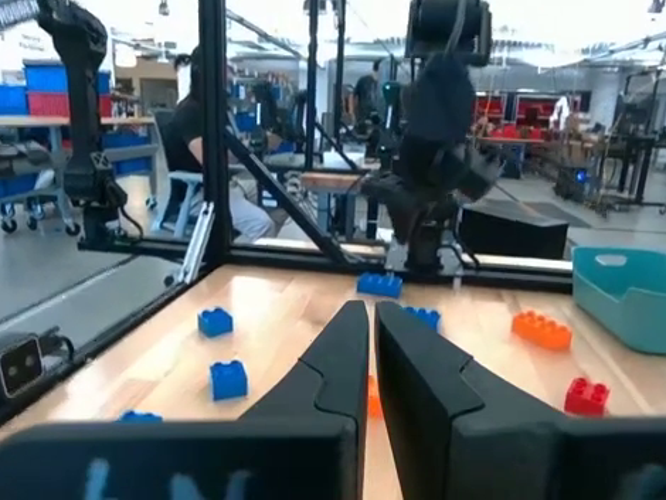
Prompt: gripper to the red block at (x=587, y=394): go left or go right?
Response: right

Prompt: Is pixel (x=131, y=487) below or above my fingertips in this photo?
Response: below

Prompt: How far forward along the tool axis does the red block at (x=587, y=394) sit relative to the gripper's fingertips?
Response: 25.4 cm

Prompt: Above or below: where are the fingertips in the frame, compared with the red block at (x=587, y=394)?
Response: above

